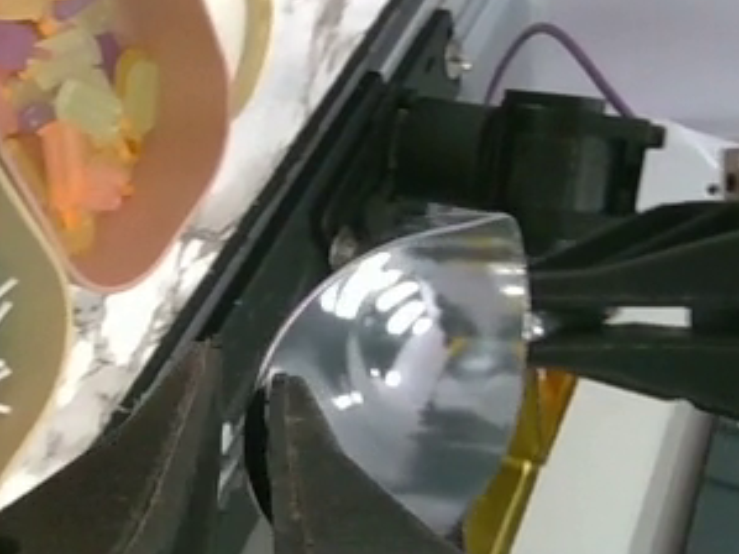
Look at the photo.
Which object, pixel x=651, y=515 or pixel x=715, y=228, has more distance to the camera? pixel x=651, y=515
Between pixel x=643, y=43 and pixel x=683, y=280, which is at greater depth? pixel x=643, y=43
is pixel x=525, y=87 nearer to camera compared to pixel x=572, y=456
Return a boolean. true
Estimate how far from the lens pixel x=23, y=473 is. 348 mm
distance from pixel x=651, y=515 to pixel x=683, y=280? 2369 mm
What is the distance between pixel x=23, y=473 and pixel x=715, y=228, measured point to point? 250 mm
